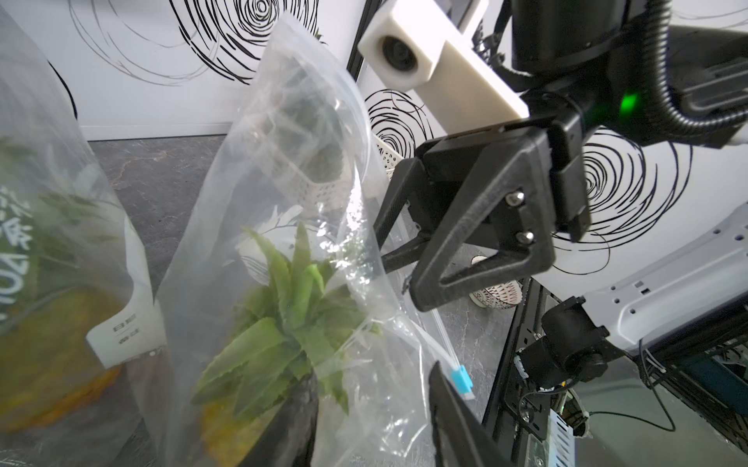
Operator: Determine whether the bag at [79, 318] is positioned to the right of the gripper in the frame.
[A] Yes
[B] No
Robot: [B] No
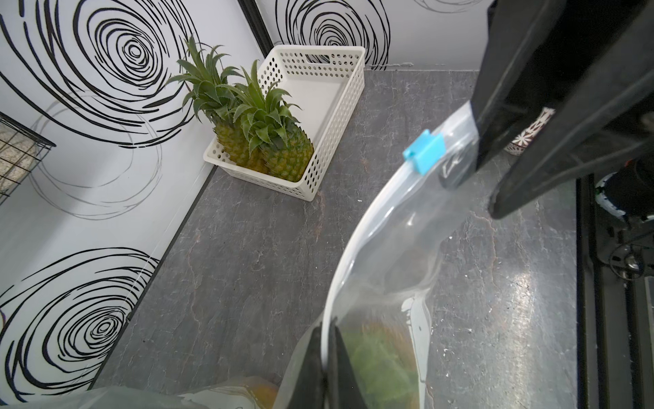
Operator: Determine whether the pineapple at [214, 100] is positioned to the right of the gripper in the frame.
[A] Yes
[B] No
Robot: [B] No
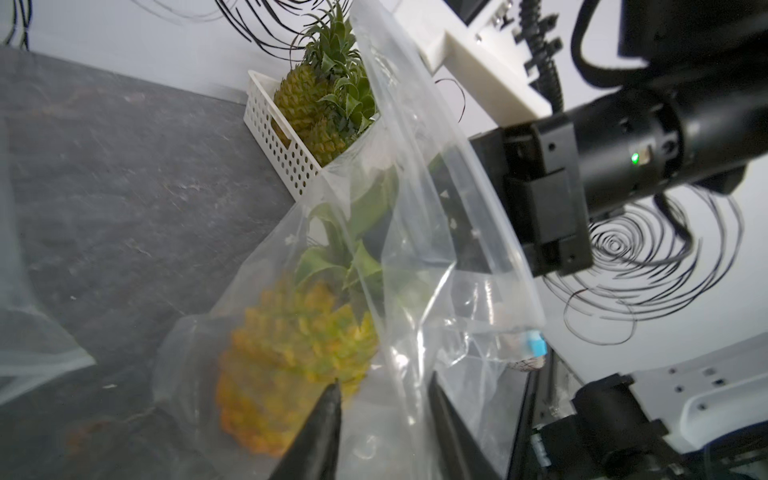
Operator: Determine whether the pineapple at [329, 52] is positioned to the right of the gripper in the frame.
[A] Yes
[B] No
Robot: [B] No
